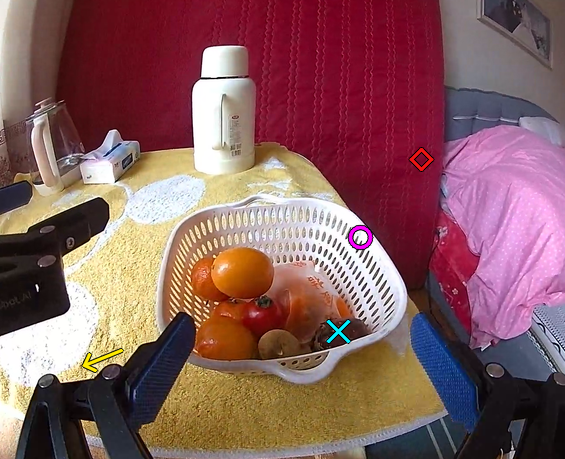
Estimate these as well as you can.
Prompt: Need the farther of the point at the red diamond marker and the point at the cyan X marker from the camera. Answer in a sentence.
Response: The point at the red diamond marker is further.

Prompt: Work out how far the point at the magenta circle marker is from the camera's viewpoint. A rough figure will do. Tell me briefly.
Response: Depth: 0.23m.

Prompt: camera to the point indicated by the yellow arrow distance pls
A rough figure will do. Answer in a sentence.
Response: It's roughly 0.16m from the lens.

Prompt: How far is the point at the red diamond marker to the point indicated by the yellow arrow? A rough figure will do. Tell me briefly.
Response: Around 1.22m, point to point.

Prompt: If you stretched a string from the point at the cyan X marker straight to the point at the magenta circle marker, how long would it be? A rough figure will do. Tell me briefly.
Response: Roughly 0.09m in a straight line.

